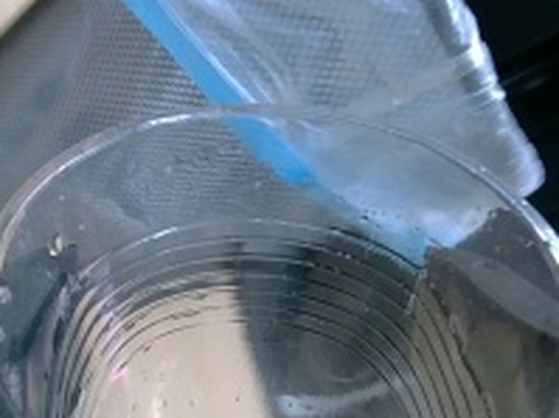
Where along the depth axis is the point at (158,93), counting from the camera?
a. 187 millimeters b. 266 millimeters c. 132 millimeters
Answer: b
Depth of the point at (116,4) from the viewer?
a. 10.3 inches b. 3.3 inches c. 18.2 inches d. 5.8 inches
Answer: a
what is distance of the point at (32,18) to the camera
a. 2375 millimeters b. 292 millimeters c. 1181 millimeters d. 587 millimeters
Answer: b
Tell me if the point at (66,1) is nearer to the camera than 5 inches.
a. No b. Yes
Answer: a
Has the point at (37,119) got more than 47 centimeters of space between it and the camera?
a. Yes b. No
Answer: b
